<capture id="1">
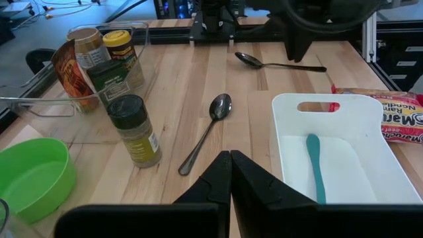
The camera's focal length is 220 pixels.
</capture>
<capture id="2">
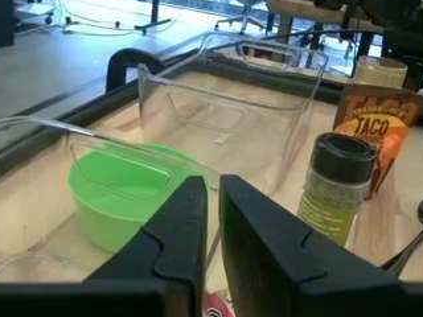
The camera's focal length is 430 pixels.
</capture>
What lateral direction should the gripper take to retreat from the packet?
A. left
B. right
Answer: A
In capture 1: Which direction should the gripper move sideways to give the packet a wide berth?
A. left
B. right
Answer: A
